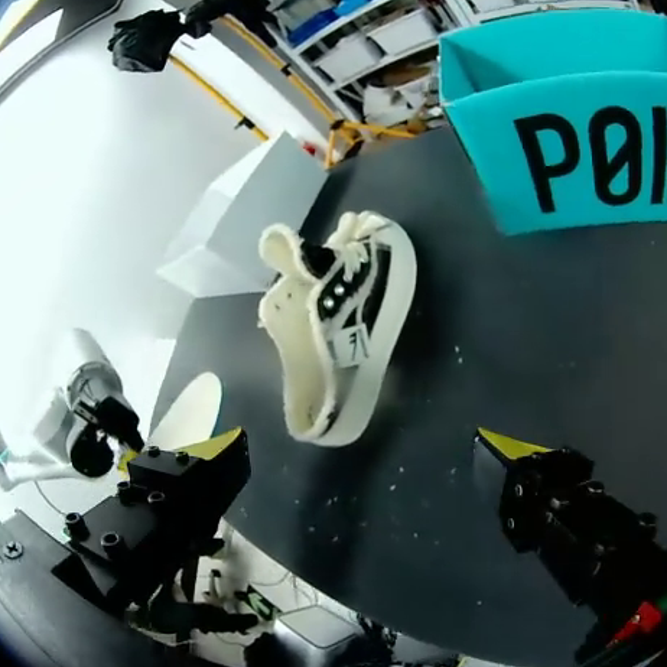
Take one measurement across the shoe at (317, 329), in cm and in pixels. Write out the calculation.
True size: about 13.8 cm
Edges: (262, 329), (402, 329)
Size in pixels = 402 - 262 = 140 px
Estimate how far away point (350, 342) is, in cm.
26.1
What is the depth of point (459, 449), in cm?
22.2
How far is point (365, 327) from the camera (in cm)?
27.1
